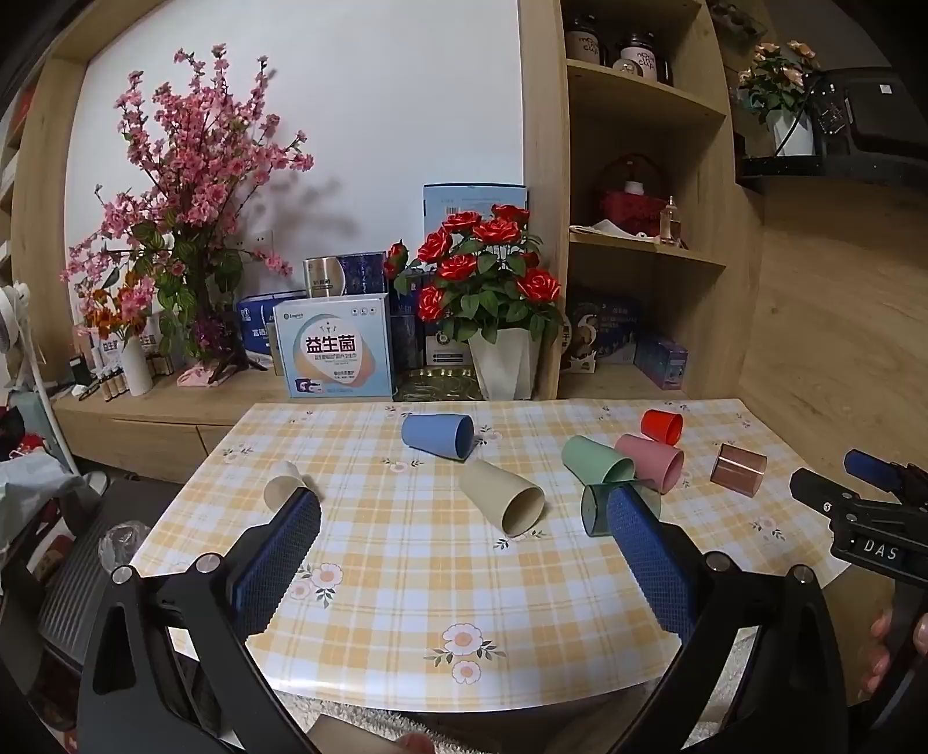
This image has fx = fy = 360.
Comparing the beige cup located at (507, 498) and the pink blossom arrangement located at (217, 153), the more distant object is the pink blossom arrangement.
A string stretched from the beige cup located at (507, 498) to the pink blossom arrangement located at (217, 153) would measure 41in.
